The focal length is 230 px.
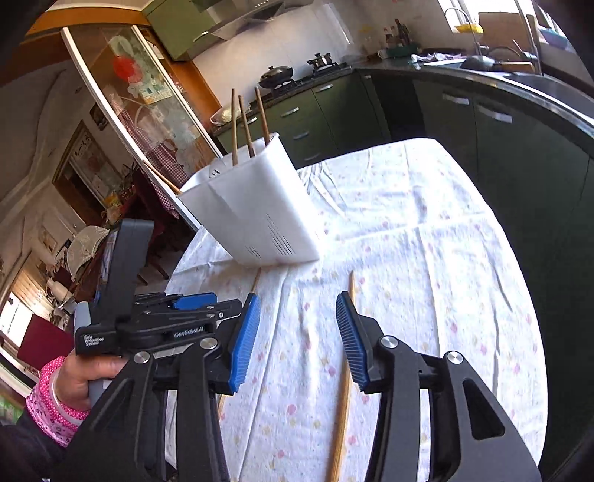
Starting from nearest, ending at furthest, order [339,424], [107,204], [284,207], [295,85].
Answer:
[339,424] < [284,207] < [295,85] < [107,204]

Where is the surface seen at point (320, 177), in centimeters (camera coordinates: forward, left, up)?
(44.5, -5.2, 13.6)

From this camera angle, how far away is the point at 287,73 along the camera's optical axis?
1510 millimetres

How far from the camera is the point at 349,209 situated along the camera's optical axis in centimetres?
33.9

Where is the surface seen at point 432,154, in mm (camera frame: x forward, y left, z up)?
(339, -249, 164)

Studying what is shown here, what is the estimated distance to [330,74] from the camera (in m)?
1.388

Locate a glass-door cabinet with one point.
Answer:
[130, 99]

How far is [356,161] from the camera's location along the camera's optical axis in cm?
42.9

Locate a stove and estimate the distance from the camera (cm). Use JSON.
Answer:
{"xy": [285, 88], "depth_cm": 163.2}

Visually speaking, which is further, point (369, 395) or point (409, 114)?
point (409, 114)

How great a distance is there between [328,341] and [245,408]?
117mm

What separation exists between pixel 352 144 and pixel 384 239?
177.0cm

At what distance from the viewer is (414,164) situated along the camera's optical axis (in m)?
0.344

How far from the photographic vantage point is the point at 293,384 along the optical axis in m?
0.197

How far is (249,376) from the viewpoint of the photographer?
0.729ft

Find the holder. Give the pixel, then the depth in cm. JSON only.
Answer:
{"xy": [256, 219], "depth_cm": 25.9}

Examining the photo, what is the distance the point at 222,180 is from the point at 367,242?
0.185 metres

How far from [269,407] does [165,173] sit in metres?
1.318

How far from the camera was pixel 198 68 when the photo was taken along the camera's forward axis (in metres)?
1.643

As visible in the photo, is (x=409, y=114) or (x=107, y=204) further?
(x=107, y=204)
